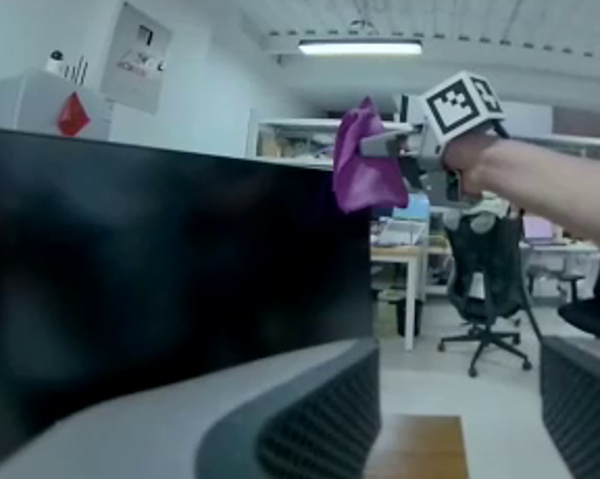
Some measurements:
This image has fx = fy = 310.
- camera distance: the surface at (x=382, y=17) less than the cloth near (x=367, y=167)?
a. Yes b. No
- b
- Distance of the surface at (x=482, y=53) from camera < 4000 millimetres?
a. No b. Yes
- b
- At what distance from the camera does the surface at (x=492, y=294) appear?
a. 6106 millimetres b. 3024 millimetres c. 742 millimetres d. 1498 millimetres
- d
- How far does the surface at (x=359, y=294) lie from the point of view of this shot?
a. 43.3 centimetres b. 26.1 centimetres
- a
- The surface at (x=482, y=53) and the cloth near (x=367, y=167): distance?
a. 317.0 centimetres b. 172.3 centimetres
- a
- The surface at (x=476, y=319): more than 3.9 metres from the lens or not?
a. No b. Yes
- a
